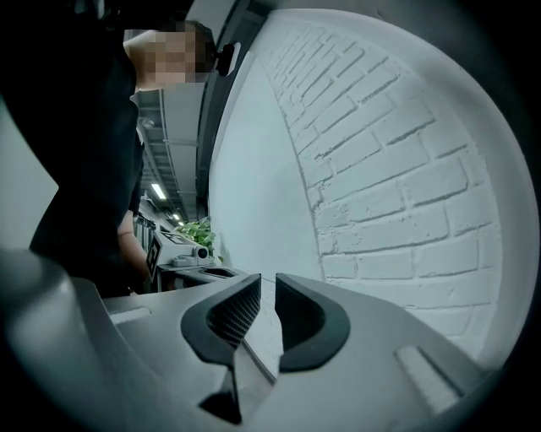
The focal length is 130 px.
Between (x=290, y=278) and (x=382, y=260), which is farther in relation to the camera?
(x=382, y=260)

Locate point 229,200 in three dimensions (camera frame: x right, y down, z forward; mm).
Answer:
(-376, -133, 1126)

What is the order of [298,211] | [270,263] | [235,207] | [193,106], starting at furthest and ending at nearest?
1. [193,106]
2. [235,207]
3. [270,263]
4. [298,211]

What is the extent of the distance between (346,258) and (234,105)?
5.117ft

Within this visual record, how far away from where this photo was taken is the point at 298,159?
1.264ft

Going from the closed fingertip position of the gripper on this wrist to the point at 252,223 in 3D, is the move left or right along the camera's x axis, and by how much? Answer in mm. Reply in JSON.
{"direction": "left", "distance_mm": 96}

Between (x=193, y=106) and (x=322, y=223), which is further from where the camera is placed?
(x=193, y=106)

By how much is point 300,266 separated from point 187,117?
6.945 feet

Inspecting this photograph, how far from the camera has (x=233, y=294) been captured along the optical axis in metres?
0.065

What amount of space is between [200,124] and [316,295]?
2.351m

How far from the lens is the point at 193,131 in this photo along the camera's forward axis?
1.529 m

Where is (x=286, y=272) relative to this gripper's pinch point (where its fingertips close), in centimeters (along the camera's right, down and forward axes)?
(6.7, 16.1, 34.4)

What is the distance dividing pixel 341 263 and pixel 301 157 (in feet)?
1.062

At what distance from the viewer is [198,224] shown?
1.342m

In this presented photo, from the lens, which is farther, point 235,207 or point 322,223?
point 235,207

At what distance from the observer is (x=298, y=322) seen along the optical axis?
7.4 cm

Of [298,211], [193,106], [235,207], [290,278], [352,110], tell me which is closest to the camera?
[290,278]

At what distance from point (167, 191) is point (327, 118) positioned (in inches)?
175.05

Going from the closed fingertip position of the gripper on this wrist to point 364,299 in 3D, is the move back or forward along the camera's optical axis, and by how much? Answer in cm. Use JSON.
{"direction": "back", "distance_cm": 4.8}

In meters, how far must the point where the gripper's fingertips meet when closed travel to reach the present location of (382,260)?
0.245

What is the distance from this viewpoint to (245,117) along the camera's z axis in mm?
782

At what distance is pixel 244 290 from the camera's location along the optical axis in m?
0.075

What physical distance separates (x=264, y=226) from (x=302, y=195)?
0.269m

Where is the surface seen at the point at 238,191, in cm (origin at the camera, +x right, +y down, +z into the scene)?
(-23.0, -17.1, 89.2)

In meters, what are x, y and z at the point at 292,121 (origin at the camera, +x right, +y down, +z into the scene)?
(0.079, -0.337, 0.393)

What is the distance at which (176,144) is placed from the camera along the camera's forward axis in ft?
5.333

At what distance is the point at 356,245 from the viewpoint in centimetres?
24.4
